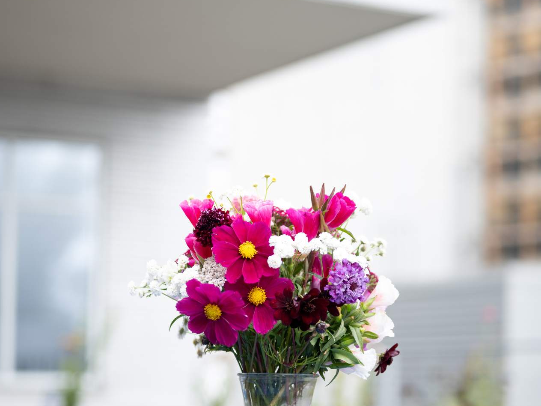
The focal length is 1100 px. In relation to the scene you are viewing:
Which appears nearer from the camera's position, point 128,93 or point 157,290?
point 157,290

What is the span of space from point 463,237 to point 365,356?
38.5m

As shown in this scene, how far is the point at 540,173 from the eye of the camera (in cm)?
3878

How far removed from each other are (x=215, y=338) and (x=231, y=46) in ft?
17.4

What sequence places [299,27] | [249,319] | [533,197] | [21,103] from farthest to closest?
[533,197] > [21,103] > [299,27] > [249,319]

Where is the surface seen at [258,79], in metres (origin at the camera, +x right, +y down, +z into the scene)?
(-0.09, -0.88, 7.92)

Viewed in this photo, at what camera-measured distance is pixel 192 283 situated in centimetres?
196

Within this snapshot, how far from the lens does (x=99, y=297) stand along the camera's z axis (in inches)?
318

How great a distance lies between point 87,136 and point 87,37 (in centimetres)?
138

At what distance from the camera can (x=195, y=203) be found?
2.07 m

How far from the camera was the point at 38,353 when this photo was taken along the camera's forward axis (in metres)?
8.01

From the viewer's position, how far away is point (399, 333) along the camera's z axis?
578 inches

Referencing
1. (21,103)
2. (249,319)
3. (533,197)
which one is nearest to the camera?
(249,319)

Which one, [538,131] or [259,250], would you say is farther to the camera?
[538,131]

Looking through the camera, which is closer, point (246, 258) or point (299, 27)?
point (246, 258)

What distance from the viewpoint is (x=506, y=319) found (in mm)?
13216

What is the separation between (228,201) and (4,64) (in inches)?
233

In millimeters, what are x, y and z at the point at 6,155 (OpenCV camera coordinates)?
(-1931, -348, 8050)

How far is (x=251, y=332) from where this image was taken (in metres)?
1.99

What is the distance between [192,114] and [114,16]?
215 centimetres

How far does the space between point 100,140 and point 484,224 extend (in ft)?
108

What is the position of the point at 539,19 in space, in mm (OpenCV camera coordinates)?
(9597, -6523, 39676)

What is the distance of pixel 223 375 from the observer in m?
8.48
